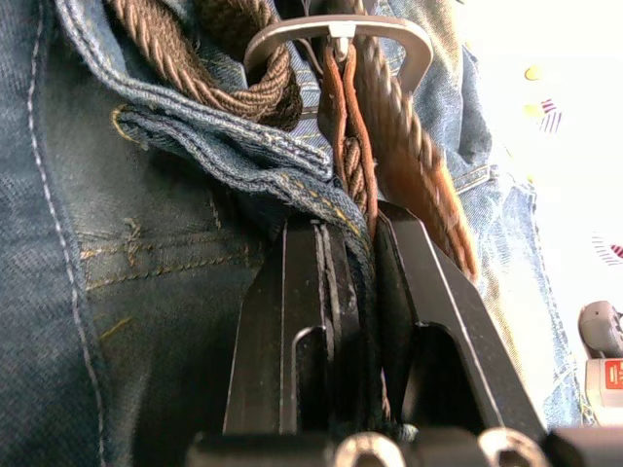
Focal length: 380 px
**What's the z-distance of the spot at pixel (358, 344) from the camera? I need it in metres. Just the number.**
0.066

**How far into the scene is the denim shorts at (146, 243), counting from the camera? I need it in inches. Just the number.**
3.6

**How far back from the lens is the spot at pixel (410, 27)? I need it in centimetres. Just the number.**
10.1

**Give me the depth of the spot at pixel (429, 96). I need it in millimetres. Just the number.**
248

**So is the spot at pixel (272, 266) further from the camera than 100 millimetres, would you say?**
no

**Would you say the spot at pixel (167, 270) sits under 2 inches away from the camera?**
no

